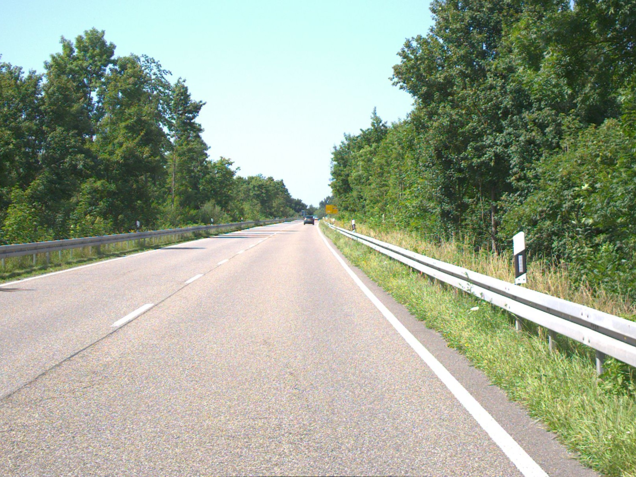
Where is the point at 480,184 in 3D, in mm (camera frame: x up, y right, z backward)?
(1992, 6022, -50515)

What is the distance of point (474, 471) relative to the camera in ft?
27.0

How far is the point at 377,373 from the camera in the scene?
13393 mm

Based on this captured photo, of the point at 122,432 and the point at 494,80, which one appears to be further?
the point at 494,80

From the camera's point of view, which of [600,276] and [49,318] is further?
[600,276]

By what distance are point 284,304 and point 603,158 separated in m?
13.1

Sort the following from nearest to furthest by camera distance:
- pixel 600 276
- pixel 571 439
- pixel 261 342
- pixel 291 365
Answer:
1. pixel 571 439
2. pixel 291 365
3. pixel 261 342
4. pixel 600 276

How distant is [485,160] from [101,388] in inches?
1268

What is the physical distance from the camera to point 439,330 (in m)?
18.2

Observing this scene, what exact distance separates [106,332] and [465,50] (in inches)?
1089

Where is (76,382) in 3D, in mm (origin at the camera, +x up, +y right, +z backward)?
(-1316, -2209, -12469)

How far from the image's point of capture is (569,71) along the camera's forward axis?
2502 centimetres

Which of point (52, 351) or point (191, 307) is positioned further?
point (191, 307)

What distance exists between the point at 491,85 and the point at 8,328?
28301 mm

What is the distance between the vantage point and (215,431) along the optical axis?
9645 mm

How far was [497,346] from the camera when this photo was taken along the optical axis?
13.9m

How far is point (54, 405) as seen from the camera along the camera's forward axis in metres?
11.0

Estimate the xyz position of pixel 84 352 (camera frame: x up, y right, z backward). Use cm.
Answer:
(-126, -259, -1513)

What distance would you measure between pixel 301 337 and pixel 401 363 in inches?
122

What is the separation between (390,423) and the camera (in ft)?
33.3

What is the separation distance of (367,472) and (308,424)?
186 cm

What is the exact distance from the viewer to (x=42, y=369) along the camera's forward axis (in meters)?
13.5

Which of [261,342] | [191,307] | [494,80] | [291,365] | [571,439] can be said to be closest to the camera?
[571,439]
